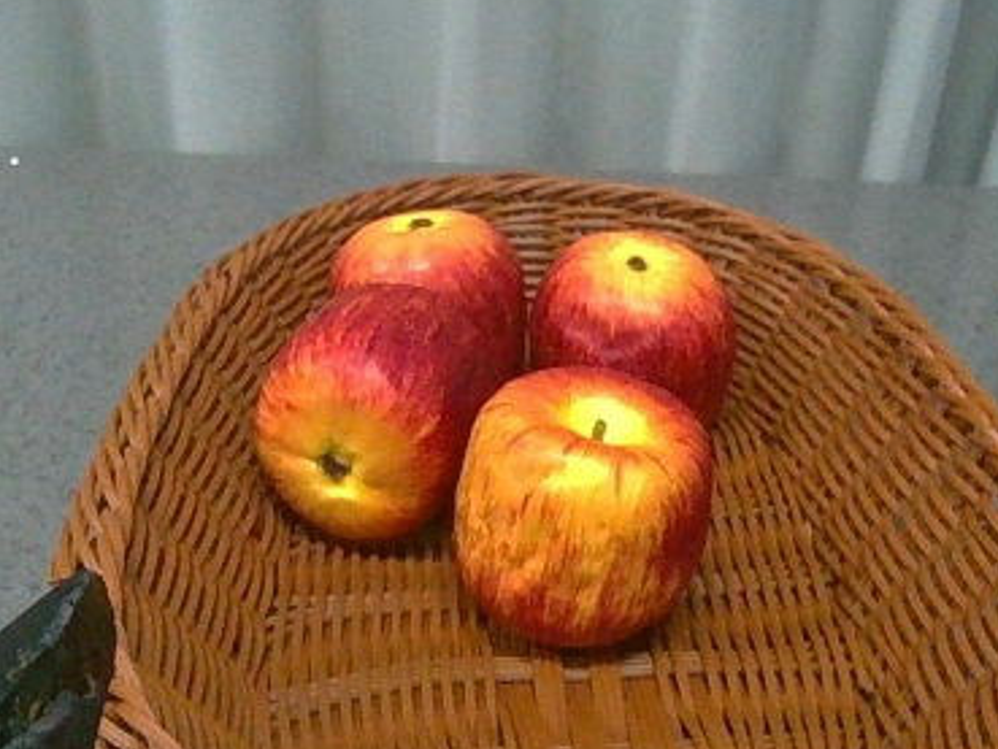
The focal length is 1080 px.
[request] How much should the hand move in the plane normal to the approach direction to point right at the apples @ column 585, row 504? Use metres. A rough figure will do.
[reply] right 0.02 metres / down 0.09 metres
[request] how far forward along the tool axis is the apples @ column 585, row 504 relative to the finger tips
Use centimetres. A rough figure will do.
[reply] approx. 13 centimetres
